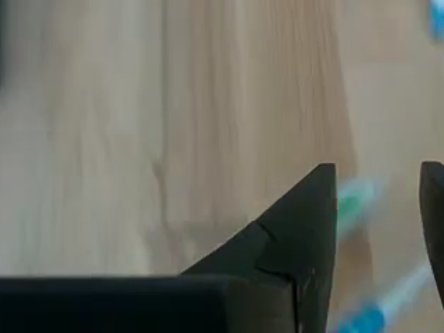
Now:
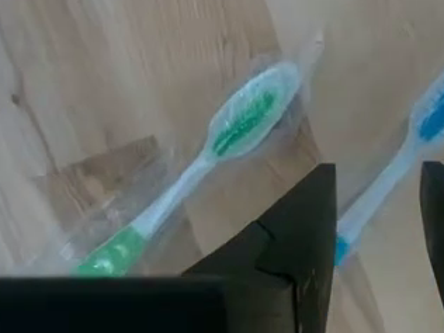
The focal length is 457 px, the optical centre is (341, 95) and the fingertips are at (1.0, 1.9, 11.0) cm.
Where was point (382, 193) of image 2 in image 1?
[412, 285]
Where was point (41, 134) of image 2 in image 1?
[164, 197]
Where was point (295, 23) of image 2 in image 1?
[374, 162]
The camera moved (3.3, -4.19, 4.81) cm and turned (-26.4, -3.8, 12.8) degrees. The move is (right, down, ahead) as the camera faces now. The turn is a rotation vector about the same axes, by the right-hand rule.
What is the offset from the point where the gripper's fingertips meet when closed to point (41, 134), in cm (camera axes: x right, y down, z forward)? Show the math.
Same point in image 1: (164, 197)
Lens distortion: small
Without the rotation = (164, 197) rotated by (26.4, 3.8, -12.8) degrees = (203, 17)
Parallax in x = 203 − 41 = 162 px
Pixels from centre = 203 − 341 = -138 px
Depth = (focal length × move right − pixels from centre × move ahead) ÷ parallax = (457 × 3.3 − (-138) × 4.81) ÷ 162 = (1508.1 − (-663.78)) ÷ 162 = 2171.88 ÷ 162 = 13.4 cm
Right of the camera = (x − centre x) × depth ÷ focal length = (41 − 341) × 13.4 ÷ 457 = -8.8 cm
Down from the camera = (y − centre y) × depth ÷ focal length = (134 − 95) × 13.4 ÷ 457 = 1.1 cm
From the fingertips = (right, down, depth) − fingertips = (-8.8, 1.1, 13.4) − (1.0, 1.9, 11.0) = (-9.8, -0.8, 2.4) cm
Is that point where the fingertips would close? no
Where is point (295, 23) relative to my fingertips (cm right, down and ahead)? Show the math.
Same point in image 1: (374, 162)
Lens distortion: small
Without the rotation = (374, 162) rotated by (26.4, 3.8, -12.8) degrees = (397, -66)
Parallax in x = 397 − 295 = 102 px
Pixels from centre = 397 − 341 = 56 px
Depth = (focal length × move right − pixels from centre × move ahead) ÷ parallax = (457 × 3.3 − 56 × 4.81) ÷ 102 = (1508.1 − 269.36) ÷ 102 = 1238.74 ÷ 102 = 12.1 cm
Right of the camera = (x − centre x) × depth ÷ focal length = (295 − 341) × 12.1 ÷ 457 = -1.2 cm
Down from the camera = (y − centre y) × depth ÷ focal length = (23 − 95) × 12.1 ÷ 457 = -1.9 cm
From the fingertips = (right, down, depth) − fingertips = (-1.2, -1.9, 12.1) − (1.0, 1.9, 11.0) = (-2.2, -3.8, 1.1) cm
Is that point where the fingertips would close? no
